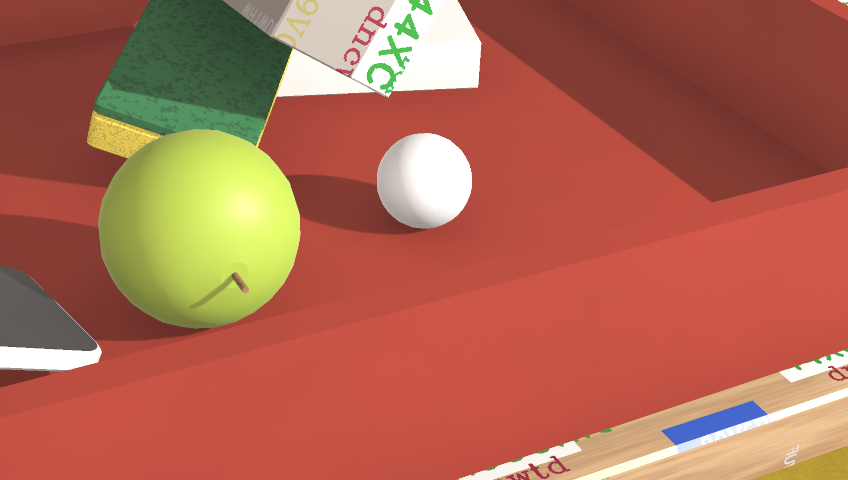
Judging by depth only, is the spot at x=472, y=271 nearer to the viewer than the ball @ x=424, y=180? yes
Which one is closer up, the spot at x=783, y=340 or the sponge @ x=188, y=77? the spot at x=783, y=340
Find the depth of the spot at x=339, y=256. 56.2 centimetres
please estimate depth for the spot at x=298, y=280 54.6 centimetres
Camera-to-spot at x=617, y=100 range? 69.6 centimetres
